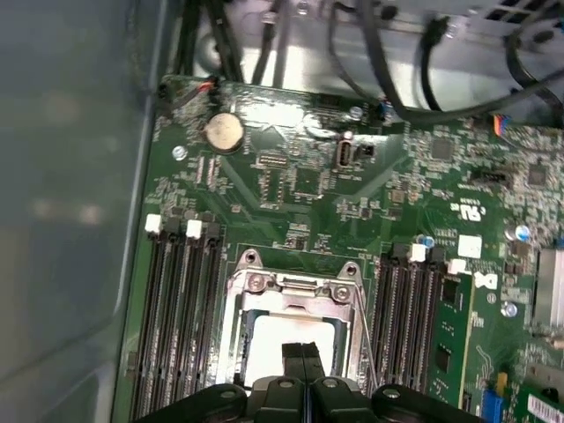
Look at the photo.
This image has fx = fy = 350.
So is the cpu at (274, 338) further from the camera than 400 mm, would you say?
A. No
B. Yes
A.
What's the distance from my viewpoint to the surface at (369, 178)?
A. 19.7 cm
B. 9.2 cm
A.
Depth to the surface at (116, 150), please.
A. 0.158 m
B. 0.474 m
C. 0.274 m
A.
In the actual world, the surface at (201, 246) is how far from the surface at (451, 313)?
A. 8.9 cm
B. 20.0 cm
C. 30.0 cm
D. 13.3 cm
D.
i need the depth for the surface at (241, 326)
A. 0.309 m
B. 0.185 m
B.
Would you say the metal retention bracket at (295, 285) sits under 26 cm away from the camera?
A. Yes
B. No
A.
